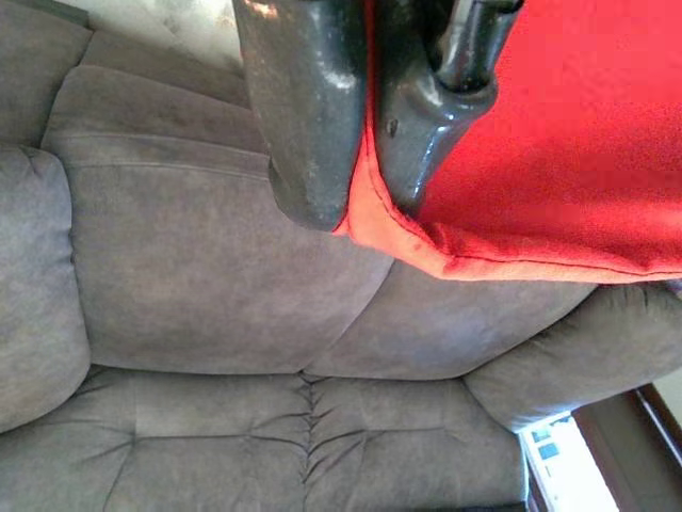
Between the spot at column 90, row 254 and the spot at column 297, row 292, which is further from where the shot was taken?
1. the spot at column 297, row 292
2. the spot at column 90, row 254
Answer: 1. the spot at column 297, row 292
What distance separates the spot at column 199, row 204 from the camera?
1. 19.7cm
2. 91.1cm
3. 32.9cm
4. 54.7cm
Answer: 4. 54.7cm
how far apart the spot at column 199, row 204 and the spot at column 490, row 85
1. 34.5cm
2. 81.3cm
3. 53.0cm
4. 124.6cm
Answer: 3. 53.0cm
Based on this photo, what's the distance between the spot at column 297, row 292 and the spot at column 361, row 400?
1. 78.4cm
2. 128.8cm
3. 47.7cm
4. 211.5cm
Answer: 3. 47.7cm
